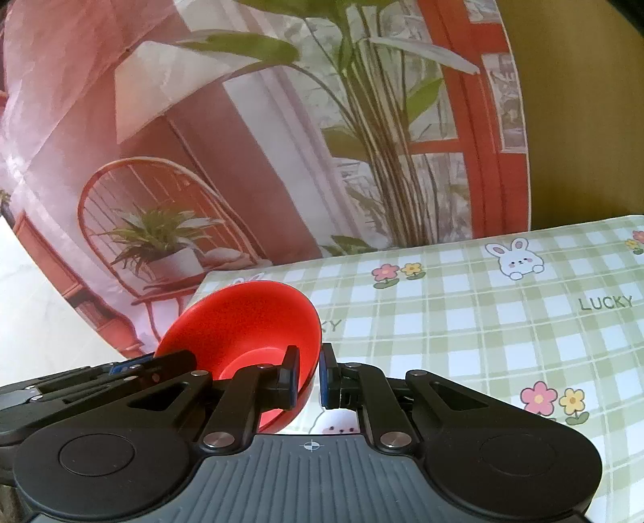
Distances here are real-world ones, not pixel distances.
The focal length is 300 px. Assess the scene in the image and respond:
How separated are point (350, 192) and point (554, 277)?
345 millimetres

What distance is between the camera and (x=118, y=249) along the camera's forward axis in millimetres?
632

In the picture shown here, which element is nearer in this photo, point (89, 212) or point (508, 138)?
point (508, 138)

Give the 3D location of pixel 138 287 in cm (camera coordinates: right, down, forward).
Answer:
(-46.7, 1.7, 73.7)

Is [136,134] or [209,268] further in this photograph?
[209,268]

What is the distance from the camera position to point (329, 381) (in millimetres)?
97

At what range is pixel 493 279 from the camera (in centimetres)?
35.9

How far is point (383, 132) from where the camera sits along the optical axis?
1.257ft

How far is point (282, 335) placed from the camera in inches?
7.75

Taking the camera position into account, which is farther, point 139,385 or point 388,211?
point 388,211

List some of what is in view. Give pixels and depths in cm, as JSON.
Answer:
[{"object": "table", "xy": [503, 321], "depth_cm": 30.7}]

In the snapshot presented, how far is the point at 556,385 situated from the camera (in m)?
0.219

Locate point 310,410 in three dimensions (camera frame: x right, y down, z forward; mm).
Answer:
(3, 150, 328)

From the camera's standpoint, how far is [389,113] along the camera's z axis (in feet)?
1.173

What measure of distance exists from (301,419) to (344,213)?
0.344 m

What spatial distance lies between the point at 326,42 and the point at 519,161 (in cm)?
32.7

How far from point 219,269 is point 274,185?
0.276 metres

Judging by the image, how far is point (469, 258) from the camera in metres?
0.408
